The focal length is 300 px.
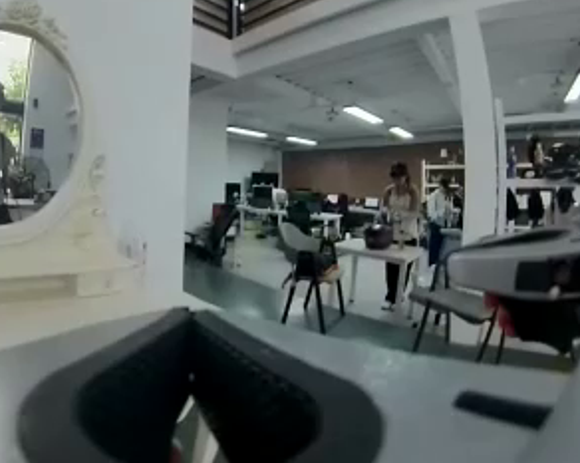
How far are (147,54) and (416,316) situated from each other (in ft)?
10.277

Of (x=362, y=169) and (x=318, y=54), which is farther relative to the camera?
(x=362, y=169)

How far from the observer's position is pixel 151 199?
955 mm

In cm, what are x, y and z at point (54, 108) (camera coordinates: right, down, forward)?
(-64.8, -32.9, 61.6)

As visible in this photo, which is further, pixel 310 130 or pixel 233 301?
pixel 310 130

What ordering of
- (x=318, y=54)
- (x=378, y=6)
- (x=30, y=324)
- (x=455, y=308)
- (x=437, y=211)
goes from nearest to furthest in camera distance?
(x=30, y=324)
(x=455, y=308)
(x=378, y=6)
(x=318, y=54)
(x=437, y=211)

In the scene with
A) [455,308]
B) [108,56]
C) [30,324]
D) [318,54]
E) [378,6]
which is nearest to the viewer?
[30,324]

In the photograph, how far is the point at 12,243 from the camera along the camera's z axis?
57.6cm

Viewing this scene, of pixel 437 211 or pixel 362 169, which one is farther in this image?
pixel 362 169

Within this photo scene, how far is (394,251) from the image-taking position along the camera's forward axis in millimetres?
3198

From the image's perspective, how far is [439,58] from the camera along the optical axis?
3.011 meters

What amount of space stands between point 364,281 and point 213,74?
3.279 m

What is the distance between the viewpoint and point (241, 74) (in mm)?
3252

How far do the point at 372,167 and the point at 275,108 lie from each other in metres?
2.063

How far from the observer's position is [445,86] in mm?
3765

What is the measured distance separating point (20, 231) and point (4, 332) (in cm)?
29.4

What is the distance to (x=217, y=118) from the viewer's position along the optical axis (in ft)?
14.829

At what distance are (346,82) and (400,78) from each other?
0.770 meters

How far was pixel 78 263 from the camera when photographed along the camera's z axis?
2.304ft

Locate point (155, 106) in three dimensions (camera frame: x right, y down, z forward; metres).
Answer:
(-0.459, -0.435, 0.913)

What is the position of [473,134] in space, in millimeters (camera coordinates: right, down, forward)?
(1344, -622, 2051)

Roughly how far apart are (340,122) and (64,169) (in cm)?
521.1

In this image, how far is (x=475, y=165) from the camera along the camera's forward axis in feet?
6.819
